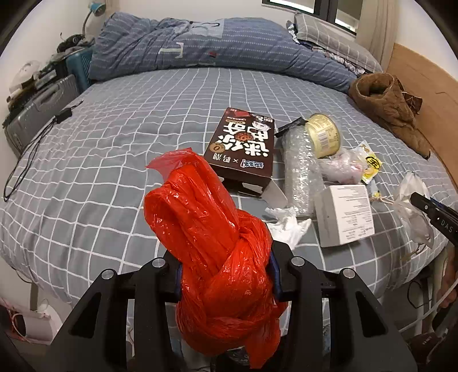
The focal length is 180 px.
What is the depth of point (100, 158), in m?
0.266
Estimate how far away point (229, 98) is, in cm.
46.8
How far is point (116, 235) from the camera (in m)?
0.184
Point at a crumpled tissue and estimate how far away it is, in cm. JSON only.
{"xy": [286, 223], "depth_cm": 18.0}
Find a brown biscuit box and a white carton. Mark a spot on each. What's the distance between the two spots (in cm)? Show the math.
Brown biscuit box: at (243, 149), depth ≈ 23.7 cm
White carton: at (346, 215), depth ≈ 16.8 cm
Gap across the image ≈ 14.3 cm
Depth gap = 23.7 − 16.8 = 6.9 cm
Distance = √(gap across the image² + depth gap²) = √(14.3² + 6.9²) = 15.9 cm
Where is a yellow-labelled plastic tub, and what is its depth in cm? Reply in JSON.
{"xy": [323, 137], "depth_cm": 25.0}
